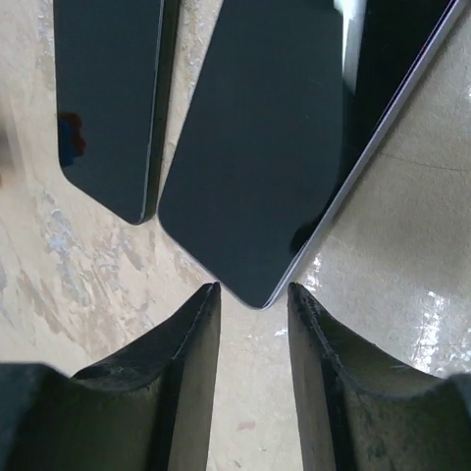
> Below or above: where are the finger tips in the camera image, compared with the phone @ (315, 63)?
Below
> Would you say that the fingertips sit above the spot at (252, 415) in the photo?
Yes
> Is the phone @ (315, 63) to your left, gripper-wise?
No
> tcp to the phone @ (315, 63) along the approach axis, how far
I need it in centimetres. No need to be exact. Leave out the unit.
5
